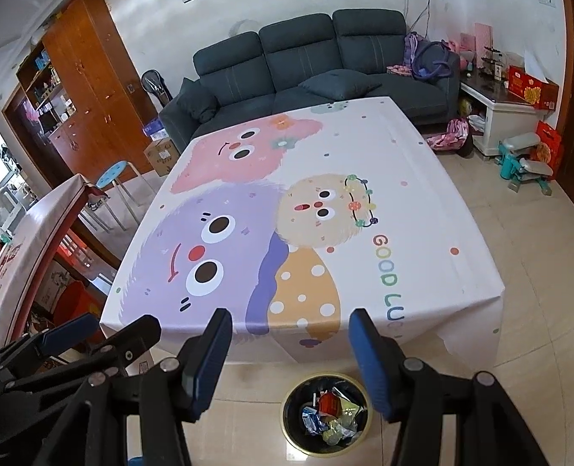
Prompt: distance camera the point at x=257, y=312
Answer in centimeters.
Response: 32.2 centimeters.

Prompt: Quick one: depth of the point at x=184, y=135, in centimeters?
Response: 164.0 centimeters.

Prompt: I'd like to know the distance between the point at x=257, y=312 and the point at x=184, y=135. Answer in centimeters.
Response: 167.8 centimeters.

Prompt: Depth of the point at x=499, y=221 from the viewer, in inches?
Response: 40.0 inches.

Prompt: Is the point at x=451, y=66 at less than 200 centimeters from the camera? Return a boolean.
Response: True

